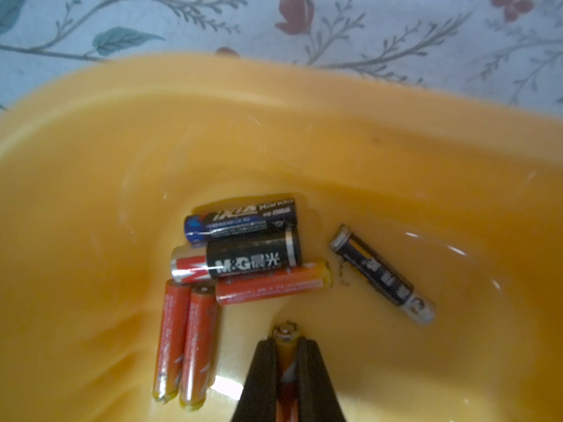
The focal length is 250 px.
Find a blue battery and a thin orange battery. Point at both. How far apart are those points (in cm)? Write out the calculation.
Blue battery: at (268, 216), depth: about 8.9 cm
Thin orange battery: at (298, 279), depth: about 9.0 cm
Difference in the image plane: about 2.4 cm
Depth difference = 9.0 - 8.9 = 0.1 cm
Straight-line distance = sqrt(difference in the image plane^2 + depth difference^2) = sqrt(2.4^2 + 0.1^2) = 2.4 cm
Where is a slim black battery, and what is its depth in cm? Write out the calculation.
Pixel: (389, 282)
Edges: (335, 234), (431, 320)
Apparent size = sqrt((431 - 335)^2 + (320 - 234)^2) = 129 px
Real size: about 4.5 cm
Depth = focal length * real size / apparent size = 250 * 4.5 / 129 = 8.7 cm
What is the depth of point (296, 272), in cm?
9.0
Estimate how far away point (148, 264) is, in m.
0.094
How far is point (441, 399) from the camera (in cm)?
9.6
